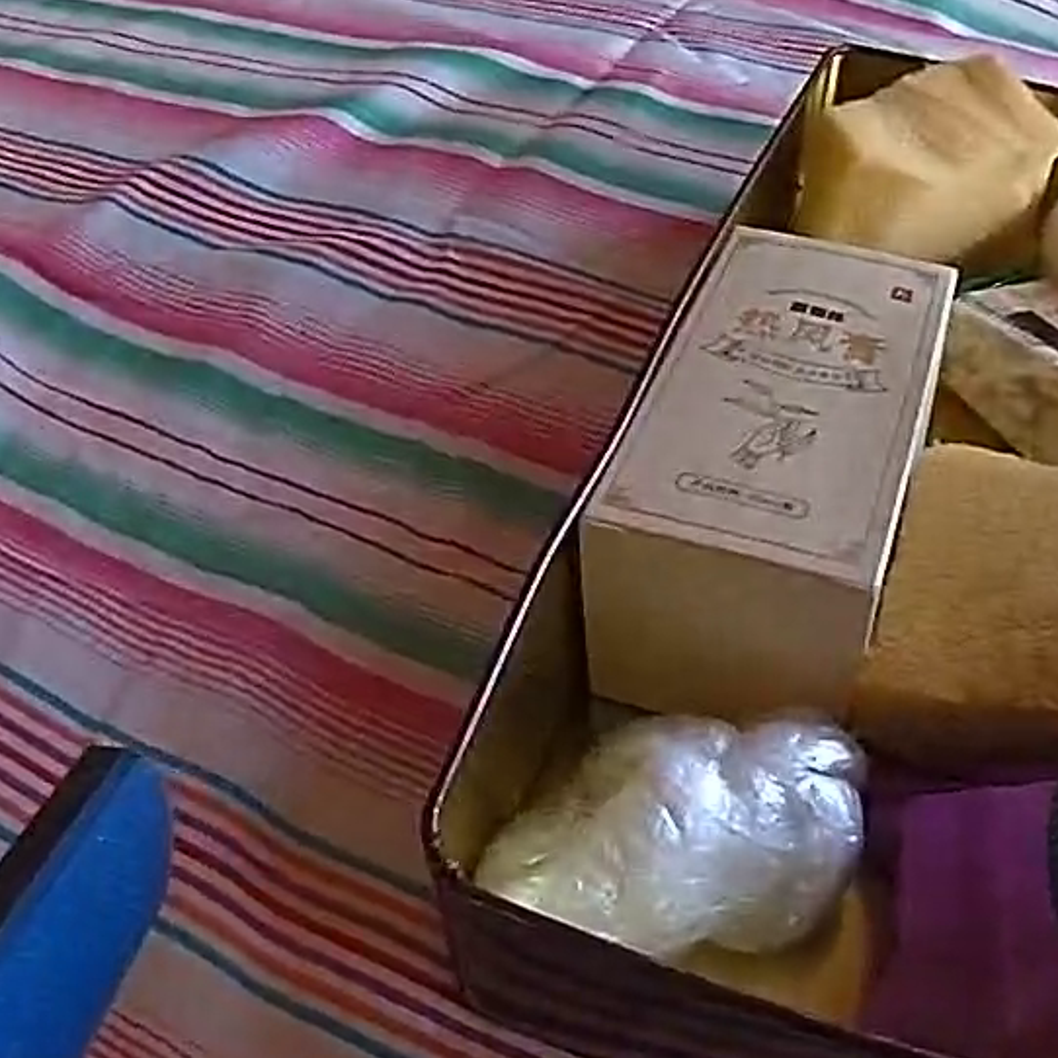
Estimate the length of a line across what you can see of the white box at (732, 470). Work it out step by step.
Physical size: about 5.0 cm
Edge pixels: (619, 440), (898, 515)
Apparent size = sqrt((898 - 619)^2 + (515 - 440)^2) = 289 px
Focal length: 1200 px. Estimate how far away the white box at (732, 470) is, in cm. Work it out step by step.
Distance = focal length * physical size / apparent size = 1200 * 5.0 / 289 = 20.8 cm
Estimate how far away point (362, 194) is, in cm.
36.3
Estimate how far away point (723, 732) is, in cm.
19.0
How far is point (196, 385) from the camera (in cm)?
29.9
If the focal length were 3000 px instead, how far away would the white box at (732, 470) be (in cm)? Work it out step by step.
Distance = focal length * physical size / apparent size = 3000 * 5.0 / 289 = 51.9 cm
